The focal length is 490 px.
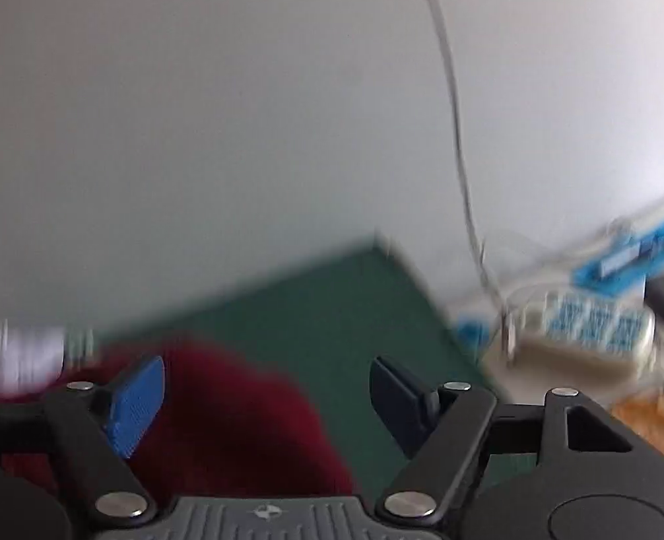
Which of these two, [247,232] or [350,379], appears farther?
[247,232]

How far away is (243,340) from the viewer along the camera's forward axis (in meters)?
0.51

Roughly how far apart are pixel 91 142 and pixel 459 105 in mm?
468

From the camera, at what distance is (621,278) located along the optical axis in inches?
21.70

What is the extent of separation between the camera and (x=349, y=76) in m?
0.56

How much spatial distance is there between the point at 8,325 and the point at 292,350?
43.1 cm

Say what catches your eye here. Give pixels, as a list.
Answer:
- sweater (241,426)

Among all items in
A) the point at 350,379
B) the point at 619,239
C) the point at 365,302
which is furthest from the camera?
the point at 619,239

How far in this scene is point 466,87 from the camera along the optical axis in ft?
1.96

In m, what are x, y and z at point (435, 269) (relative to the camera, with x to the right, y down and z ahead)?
(0.149, -0.001, 0.691)

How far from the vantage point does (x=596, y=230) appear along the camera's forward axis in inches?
28.28

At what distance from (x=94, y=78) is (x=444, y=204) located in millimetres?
477

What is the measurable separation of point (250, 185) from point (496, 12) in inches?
15.76

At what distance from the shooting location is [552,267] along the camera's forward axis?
0.66m

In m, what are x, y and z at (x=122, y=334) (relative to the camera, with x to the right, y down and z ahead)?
(-0.269, 0.086, 0.592)

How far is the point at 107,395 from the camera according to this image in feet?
0.31

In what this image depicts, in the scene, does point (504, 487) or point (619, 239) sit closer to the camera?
point (504, 487)

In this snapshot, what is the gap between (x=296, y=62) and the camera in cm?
54.2
